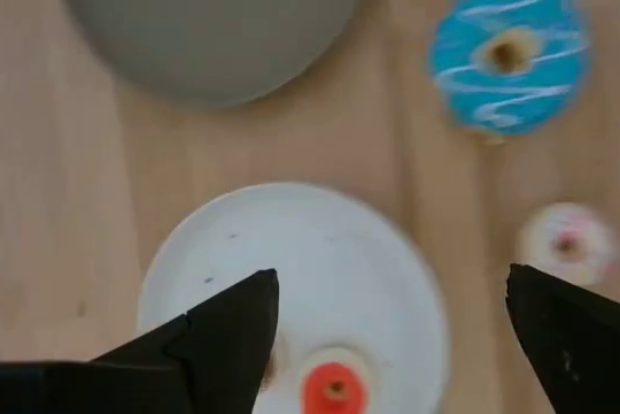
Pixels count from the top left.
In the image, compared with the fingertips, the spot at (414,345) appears lower.
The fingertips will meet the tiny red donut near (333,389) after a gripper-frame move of 2.5cm to the left, 13.3cm down and 8.7cm forward.
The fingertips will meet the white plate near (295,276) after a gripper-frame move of 5.0cm to the left, 6.8cm down and 11.7cm forward.
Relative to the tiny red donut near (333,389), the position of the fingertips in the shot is higher.
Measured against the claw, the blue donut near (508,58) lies right.
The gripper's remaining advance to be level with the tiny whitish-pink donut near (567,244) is 10.2cm.
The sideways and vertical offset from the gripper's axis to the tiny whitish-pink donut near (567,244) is 11.5cm to the right and 3.8cm down.
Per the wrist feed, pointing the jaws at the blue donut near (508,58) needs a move up.
